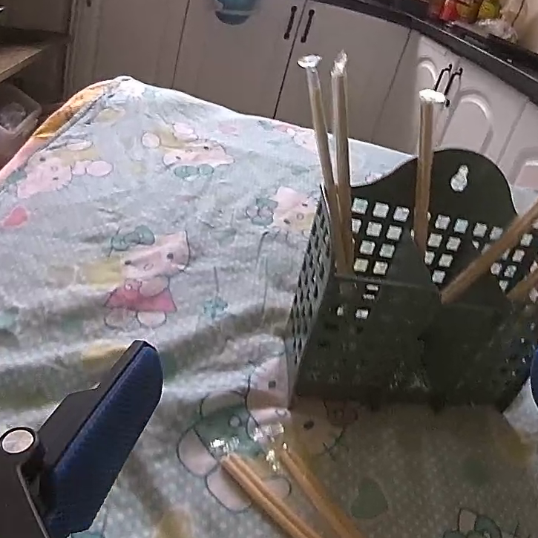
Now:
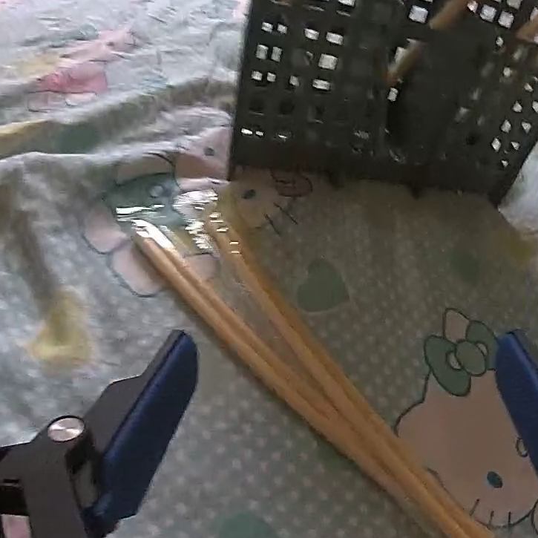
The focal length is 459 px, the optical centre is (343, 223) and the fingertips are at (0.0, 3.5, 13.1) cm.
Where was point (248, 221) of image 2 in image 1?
[309, 449]
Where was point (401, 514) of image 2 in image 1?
out of view
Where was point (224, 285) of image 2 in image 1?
[296, 502]
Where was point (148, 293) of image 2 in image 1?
[239, 510]
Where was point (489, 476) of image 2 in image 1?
out of view
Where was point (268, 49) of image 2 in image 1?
[330, 325]
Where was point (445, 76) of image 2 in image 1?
[467, 331]
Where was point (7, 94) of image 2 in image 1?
[83, 306]
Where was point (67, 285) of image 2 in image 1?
[176, 504]
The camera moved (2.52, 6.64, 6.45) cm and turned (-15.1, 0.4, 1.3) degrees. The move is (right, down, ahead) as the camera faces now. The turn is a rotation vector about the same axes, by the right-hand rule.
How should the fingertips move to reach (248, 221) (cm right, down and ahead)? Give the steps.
In image 1: (309, 449)
Lens distortion: too large to triangulate
Depth by eye ≈ 21.2 cm
Right of the camera = (x − centre x) × depth ÷ focal length = (248 − 343) × 21.2 ÷ 459 = -4.4 cm
Down from the camera = (y − centre y) × depth ÷ focal length = (221 − 223) × 21.2 ÷ 459 = -0.1 cm
Offset = (right, down, depth) − fingertips = (-4.4, -0.1, 21.2) − (0.0, 3.5, 13.1) = (-4.4, -3.6, 8.1) cm
Is that point where the fingertips would close? no
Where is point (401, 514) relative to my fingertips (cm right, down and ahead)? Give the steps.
In image 1: out of view, so can't triangulate
Depth by eye ≈ 13.8 cm
Right of the camera ≈ 2.1 cm
Down from the camera ≈ 10.3 cm
Offset = (right, down, depth) − fingertips = (2.1, 10.3, 13.8) − (0.0, 3.5, 13.1) = (2.1, 6.8, 0.7) cm
Is that point where the fingertips would close? no
